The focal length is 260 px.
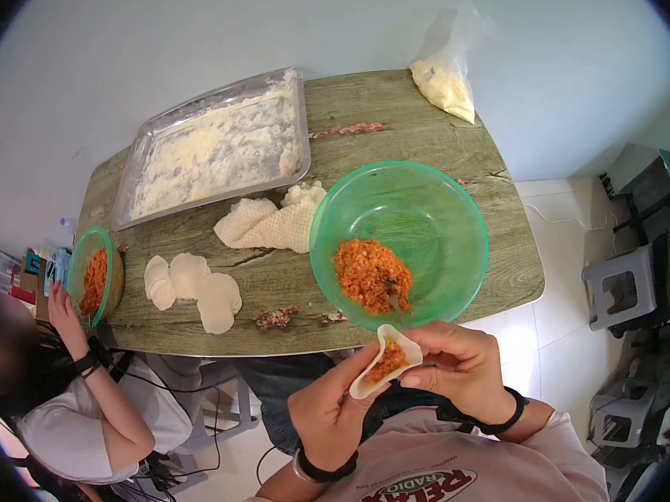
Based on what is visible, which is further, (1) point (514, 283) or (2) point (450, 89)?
(2) point (450, 89)

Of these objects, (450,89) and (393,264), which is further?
(450,89)

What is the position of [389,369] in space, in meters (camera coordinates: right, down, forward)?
(0.041, 0.091, 0.180)

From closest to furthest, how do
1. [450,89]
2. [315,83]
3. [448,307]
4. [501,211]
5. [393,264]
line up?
[448,307] → [393,264] → [501,211] → [450,89] → [315,83]

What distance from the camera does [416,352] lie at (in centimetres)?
19.5

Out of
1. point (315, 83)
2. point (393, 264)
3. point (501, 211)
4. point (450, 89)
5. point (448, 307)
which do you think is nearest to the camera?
point (448, 307)

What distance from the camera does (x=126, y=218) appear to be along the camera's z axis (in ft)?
1.483

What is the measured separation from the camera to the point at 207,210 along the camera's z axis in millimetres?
456

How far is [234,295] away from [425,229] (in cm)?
32.6

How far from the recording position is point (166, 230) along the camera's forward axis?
1.477 feet

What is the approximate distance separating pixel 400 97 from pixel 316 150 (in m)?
0.239

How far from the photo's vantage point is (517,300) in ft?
1.127

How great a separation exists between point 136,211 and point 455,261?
2.213 feet

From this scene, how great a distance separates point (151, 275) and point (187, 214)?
14.4cm

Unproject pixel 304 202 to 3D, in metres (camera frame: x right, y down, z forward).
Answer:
(-0.043, -0.070, 0.362)

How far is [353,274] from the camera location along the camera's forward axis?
0.344m

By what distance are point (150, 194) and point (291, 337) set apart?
1.529 ft

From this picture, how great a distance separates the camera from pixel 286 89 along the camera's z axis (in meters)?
0.518

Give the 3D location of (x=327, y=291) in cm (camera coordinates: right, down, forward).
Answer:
(-1.0, 5.0, 31.2)

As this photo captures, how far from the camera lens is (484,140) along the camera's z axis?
1.422 feet

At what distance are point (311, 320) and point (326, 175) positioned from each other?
0.246m

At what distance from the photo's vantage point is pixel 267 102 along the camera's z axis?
0.515 m
